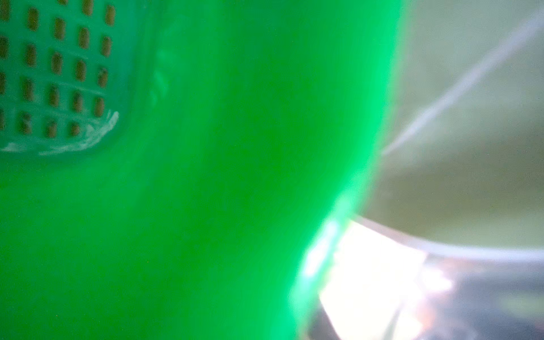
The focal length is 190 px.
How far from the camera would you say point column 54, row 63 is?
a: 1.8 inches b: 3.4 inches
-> b
